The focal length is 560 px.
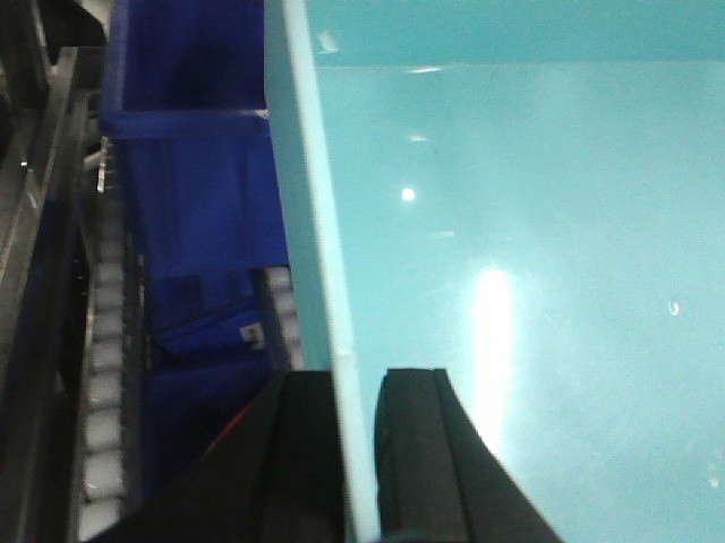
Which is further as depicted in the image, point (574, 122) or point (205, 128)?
point (205, 128)

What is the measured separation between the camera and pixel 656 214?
0.243m

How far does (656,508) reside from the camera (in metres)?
0.201

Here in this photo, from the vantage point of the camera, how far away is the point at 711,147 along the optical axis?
0.261m

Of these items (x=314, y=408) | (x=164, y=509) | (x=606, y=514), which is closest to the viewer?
(x=164, y=509)

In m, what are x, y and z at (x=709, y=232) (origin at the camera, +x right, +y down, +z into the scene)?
(0.157, -0.006, 0.246)

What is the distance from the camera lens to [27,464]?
0.388m

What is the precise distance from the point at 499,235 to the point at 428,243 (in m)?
0.029

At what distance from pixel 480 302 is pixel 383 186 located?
0.198 feet

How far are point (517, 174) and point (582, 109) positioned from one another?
0.049 meters

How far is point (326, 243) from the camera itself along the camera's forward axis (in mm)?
124

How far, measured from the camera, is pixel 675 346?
0.228 meters

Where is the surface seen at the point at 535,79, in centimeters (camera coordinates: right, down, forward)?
(8.4, -7.6, 25.4)

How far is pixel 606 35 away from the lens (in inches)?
10.26

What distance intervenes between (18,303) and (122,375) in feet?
0.340

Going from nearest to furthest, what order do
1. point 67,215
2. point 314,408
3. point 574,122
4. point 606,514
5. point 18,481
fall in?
point 314,408, point 606,514, point 574,122, point 18,481, point 67,215

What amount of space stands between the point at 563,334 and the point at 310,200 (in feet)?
0.440

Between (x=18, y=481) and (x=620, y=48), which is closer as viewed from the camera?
(x=620, y=48)

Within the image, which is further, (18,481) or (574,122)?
(18,481)

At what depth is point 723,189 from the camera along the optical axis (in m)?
0.252

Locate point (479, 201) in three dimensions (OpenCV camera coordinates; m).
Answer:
(0.053, -0.018, 0.228)

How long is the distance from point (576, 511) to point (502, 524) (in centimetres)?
14.4

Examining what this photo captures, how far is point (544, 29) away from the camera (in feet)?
0.823
